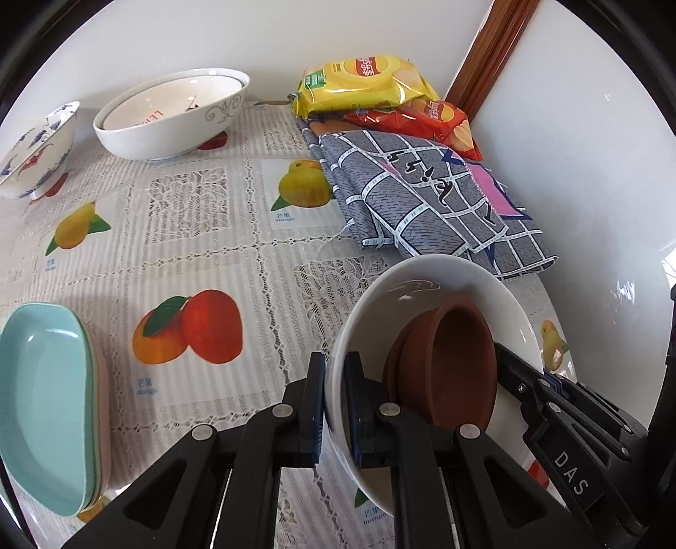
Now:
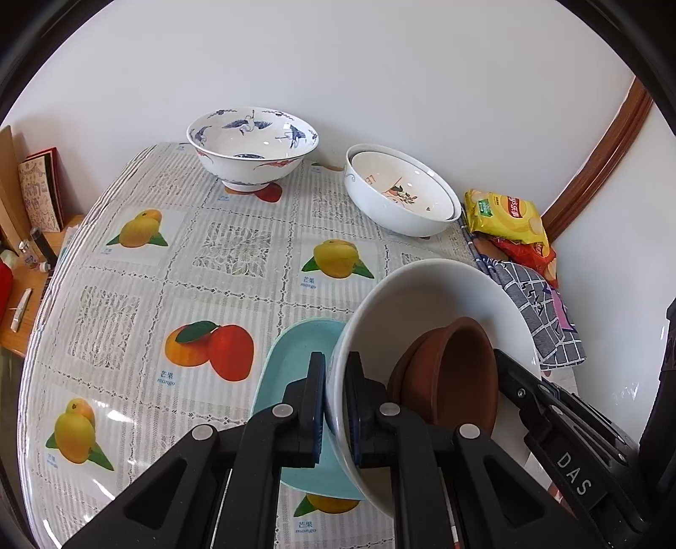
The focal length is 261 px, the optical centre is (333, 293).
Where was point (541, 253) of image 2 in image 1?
[439, 118]
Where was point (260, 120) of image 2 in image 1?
[53, 122]
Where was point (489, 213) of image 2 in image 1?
[321, 83]
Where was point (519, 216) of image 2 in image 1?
[375, 73]
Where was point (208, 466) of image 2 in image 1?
on the gripper
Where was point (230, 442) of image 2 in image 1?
on the gripper
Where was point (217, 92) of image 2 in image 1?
out of view
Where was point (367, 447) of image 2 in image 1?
on the gripper
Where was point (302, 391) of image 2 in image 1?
on the gripper
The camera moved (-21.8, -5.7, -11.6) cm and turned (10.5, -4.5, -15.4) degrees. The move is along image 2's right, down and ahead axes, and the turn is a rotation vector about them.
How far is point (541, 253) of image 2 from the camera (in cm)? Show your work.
Same point in image 1: (439, 118)
Lens distortion: too large to triangulate
Depth by eye ~ 42.1 cm
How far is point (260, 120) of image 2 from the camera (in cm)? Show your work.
Same point in image 1: (53, 122)
Lens distortion: too large to triangulate
Depth by eye ~ 33.3 cm
